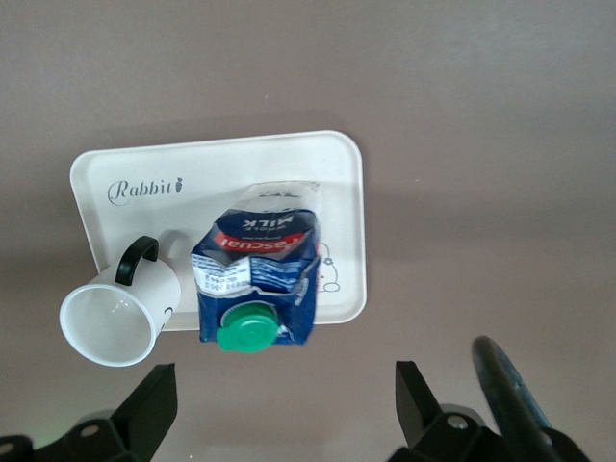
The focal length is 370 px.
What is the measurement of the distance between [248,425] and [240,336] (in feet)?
1.23

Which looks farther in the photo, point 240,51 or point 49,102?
point 49,102

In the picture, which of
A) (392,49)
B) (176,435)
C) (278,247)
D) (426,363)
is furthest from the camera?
(176,435)

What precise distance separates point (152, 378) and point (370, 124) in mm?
308

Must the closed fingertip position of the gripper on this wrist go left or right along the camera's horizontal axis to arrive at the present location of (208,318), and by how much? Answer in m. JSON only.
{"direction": "left", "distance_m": 0.048}

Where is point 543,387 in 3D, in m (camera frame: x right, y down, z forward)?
(0.299, 0.199, 0.473)

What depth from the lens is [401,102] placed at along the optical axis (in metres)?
0.36

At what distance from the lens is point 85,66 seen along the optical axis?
1.187 ft

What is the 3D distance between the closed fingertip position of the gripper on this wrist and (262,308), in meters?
0.05

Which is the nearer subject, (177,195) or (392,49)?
(392,49)

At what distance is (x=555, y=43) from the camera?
1.111 feet

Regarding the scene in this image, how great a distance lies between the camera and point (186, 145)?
1.252 ft

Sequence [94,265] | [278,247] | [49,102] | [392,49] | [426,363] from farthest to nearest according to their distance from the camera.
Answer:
[426,363] → [94,265] → [49,102] → [392,49] → [278,247]

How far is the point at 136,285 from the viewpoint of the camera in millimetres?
361

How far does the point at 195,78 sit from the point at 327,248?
0.22m

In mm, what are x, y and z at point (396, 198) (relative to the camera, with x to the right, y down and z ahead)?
(91, -36, 395)

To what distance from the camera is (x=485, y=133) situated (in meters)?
0.37

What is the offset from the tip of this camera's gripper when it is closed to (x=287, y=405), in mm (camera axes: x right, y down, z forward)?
(-20, 174, 337)

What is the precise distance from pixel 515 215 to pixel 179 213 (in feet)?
1.19

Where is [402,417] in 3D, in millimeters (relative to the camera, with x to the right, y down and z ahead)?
(34, 69, 138)

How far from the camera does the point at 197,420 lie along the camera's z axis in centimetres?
51.5

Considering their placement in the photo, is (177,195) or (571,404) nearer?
(177,195)

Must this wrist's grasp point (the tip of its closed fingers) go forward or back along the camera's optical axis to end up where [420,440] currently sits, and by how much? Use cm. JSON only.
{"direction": "back", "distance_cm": 6.6}

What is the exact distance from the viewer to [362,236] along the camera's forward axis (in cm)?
40.6

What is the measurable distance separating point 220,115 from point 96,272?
240 millimetres

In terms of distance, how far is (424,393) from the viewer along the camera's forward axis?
0.12 m

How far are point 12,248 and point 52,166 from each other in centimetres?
11.9
